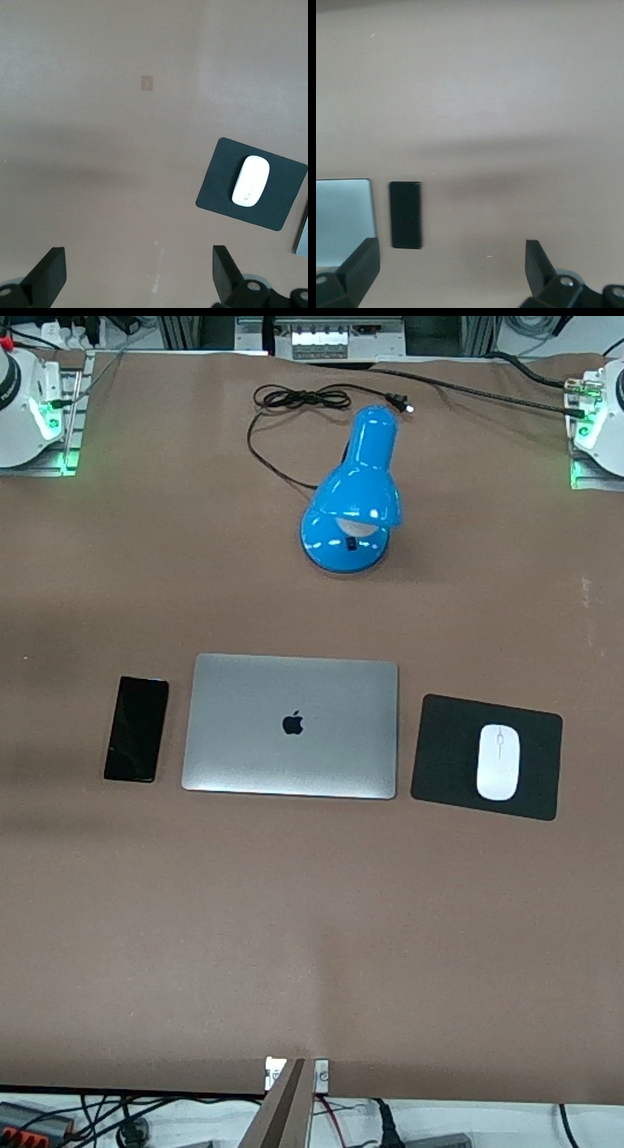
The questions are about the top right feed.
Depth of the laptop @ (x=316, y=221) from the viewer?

58.0 centimetres

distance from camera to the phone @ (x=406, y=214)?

56.7 centimetres

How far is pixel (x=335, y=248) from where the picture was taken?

58.8 centimetres

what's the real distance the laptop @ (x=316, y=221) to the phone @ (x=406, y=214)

21.6 centimetres

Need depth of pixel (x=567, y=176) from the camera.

53.9 centimetres

